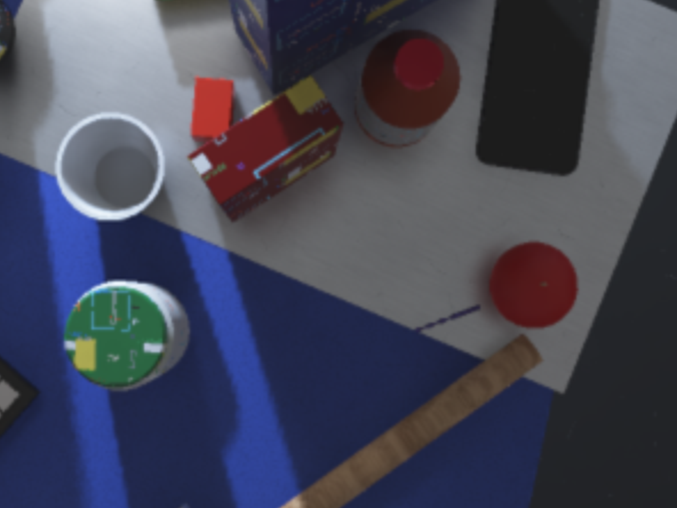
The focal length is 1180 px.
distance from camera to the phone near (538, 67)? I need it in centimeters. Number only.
88.5
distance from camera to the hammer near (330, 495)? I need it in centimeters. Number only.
85.0
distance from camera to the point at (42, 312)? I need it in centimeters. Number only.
87.2
